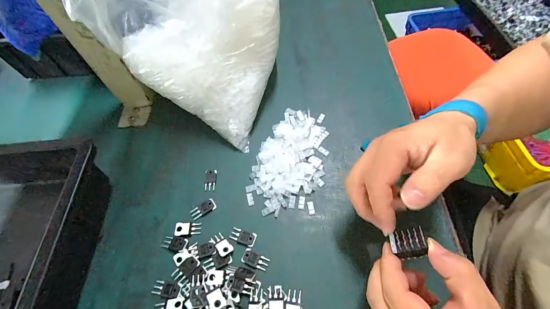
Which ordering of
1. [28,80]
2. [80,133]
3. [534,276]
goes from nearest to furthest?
[534,276] → [80,133] → [28,80]

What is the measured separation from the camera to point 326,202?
325 millimetres

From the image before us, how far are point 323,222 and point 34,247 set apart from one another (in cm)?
34.9

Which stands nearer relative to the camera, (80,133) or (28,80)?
(80,133)

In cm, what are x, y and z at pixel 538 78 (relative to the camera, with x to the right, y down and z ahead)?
(28.1, -8.1, 28.2)

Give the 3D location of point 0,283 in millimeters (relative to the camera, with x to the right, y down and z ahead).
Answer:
(-309, 146, 297)

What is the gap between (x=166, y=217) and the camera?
0.333 meters

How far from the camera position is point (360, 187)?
0.248 metres

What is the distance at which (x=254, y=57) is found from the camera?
36.4 centimetres

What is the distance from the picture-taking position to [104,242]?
0.324 m

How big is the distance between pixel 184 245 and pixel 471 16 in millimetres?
1725

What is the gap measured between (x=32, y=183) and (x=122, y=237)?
168 mm

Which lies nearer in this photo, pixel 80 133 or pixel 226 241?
pixel 226 241

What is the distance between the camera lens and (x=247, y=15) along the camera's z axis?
0.337m

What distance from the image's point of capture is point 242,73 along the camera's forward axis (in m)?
0.355

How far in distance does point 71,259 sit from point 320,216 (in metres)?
0.298

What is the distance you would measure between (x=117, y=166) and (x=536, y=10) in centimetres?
188.4

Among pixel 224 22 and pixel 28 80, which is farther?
pixel 28 80

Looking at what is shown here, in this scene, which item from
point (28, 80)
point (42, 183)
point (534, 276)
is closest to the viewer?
point (534, 276)

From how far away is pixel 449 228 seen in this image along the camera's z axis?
297 mm

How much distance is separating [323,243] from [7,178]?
450 millimetres

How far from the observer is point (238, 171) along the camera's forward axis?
0.362m

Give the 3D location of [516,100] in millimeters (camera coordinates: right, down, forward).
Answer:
(257, -57, 281)
